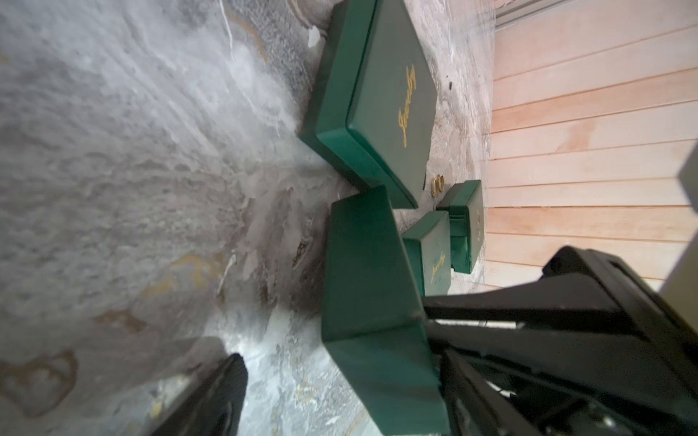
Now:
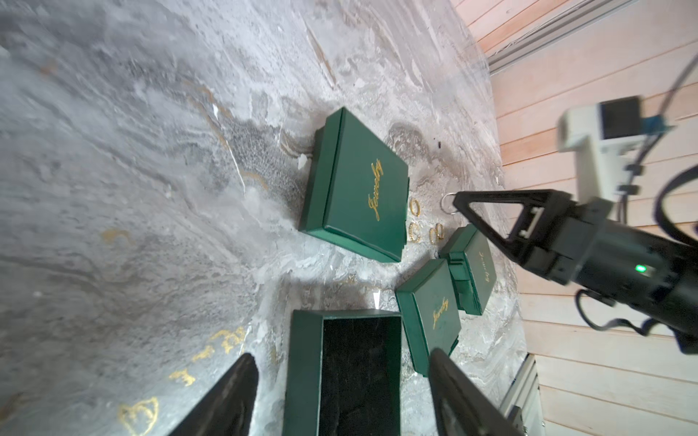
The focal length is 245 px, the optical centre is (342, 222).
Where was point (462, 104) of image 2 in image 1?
[472, 50]
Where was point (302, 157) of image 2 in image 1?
[314, 31]
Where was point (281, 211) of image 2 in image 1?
[284, 100]
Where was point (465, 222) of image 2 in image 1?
[461, 179]
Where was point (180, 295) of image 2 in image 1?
[118, 187]
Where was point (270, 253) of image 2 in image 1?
[265, 157]
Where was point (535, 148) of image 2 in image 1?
[524, 118]
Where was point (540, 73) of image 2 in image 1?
[544, 37]
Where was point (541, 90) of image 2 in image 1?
[542, 56]
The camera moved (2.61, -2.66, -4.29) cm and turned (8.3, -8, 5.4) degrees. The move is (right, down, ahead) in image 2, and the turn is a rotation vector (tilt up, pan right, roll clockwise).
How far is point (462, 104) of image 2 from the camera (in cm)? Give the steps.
Same point in image 1: (472, 50)
Lens distortion: small, but non-square pixels can throw off triangulation
Depth by eye ≈ 45.4 cm
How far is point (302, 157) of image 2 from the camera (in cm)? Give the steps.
Same point in image 1: (314, 31)
Lens distortion: small, but non-square pixels can throw off triangulation
Depth by eye ≈ 18.2 cm
